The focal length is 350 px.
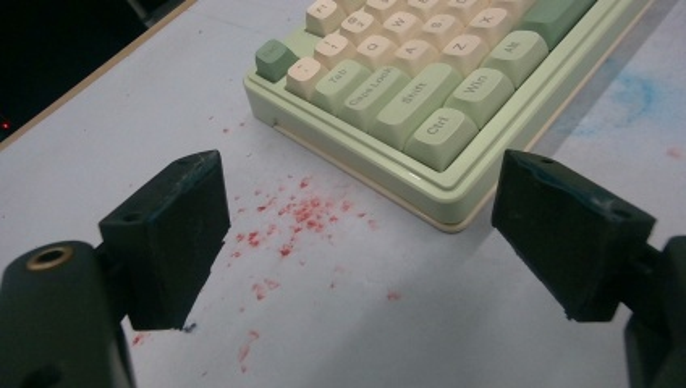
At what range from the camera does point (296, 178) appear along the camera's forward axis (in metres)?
0.177

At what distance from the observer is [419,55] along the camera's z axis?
149mm

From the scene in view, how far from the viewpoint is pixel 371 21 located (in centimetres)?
17.1

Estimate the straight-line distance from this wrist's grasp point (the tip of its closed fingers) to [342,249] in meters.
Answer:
0.046

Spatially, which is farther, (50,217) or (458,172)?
(50,217)

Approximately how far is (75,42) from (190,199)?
173.6 centimetres

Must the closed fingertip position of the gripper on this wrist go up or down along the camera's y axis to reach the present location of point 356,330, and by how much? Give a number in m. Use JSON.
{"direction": "down", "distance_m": 0.053}

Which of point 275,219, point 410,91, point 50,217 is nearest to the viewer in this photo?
point 410,91

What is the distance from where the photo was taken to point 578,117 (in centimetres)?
14.1

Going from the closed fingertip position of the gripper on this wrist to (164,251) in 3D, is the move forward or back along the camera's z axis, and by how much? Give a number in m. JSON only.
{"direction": "back", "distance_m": 0.037}

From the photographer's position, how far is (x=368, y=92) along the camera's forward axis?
0.148 m

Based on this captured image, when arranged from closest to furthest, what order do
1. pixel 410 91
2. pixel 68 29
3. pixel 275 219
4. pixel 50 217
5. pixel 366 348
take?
pixel 366 348 → pixel 410 91 → pixel 275 219 → pixel 50 217 → pixel 68 29

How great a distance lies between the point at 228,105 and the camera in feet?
0.785

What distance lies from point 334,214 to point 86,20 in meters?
1.675

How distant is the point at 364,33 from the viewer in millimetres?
171

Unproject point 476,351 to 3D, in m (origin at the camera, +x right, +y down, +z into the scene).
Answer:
(0.041, 0.049, 0.108)

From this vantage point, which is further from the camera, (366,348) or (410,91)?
(410,91)

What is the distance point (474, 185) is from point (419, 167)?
2.0 centimetres

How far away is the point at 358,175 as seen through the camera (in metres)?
0.158

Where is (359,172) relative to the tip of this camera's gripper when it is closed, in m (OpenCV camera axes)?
(0.003, -0.005, 0.046)

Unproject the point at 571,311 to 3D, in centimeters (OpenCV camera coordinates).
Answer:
(4.9, 2.5, 7.5)

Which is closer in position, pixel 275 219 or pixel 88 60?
pixel 275 219

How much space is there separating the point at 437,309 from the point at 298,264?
59mm

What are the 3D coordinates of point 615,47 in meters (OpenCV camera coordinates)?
(0.120, -0.065, 0.154)

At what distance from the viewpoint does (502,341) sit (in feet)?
0.351

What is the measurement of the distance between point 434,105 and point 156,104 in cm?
23.5

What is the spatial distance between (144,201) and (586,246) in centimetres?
9.2
